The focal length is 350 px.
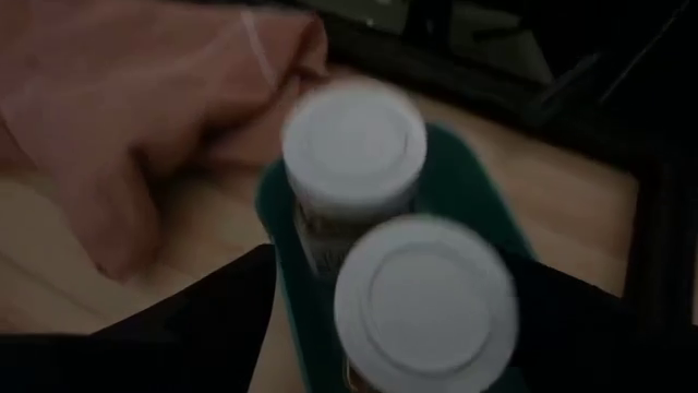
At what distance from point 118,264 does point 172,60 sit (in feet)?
0.508

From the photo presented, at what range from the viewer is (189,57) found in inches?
10.05

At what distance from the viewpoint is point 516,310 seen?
0.281ft

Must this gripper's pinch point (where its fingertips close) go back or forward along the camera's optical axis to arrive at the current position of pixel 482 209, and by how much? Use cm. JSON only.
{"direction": "forward", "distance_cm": 6.2}

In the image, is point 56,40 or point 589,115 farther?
point 56,40

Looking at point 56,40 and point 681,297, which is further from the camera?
point 56,40

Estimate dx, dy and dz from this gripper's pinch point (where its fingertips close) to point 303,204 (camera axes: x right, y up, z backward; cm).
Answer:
(-2.6, 1.6, -0.7)

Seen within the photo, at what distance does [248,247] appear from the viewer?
20.9 centimetres

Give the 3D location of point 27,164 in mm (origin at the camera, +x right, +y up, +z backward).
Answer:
(-208, 22, -225)

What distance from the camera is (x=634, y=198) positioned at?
0.227 meters

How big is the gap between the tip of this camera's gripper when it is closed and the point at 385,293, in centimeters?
2.5

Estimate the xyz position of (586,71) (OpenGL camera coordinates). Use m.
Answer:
(0.148, 0.080, -0.222)

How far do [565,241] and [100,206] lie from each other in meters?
0.259

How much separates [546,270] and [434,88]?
19.9 cm

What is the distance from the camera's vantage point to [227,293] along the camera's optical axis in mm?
73

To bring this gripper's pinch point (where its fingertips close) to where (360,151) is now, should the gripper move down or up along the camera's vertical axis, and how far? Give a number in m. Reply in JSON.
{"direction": "up", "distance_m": 0.033}

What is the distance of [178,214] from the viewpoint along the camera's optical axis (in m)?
0.219

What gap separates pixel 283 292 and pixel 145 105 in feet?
0.511

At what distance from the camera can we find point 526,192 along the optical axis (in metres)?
0.226

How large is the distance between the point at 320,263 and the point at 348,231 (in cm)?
3.7

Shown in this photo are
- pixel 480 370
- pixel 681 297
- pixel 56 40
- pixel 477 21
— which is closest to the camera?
pixel 480 370

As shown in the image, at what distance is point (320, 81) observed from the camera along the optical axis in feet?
0.853

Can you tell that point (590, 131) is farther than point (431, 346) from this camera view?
Yes

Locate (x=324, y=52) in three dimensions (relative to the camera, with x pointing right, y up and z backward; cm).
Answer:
(-2.0, 10.5, -25.6)

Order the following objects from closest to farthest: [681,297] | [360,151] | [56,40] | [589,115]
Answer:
[360,151] → [681,297] → [589,115] → [56,40]

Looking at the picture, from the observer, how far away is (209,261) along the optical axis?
0.206 m

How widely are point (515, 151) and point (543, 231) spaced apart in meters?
0.059
